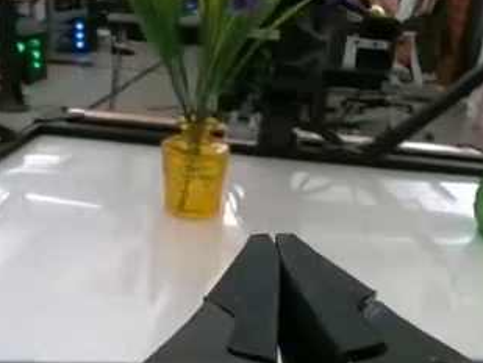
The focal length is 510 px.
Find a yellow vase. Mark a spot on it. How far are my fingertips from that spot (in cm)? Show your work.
Where the fingertips would meet: at (273, 267), depth ≈ 11.0 cm
Yellow vase: at (196, 150), depth ≈ 52.3 cm
Forward = object depth - fingertip depth = 52.3 - 11.0 = 41.3 cm
Right of the fingertips ≈ -4.1 cm
Down from the fingertips ≈ -4.8 cm
Straight-line distance = sqrt(forward^2 + right^2 + down^2) = sqrt(41.3^2 + (-4.1)^2 + (-4.8)^2) = 41.8 cm
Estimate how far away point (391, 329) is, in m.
0.066
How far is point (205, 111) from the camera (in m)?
0.515
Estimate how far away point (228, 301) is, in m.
0.074
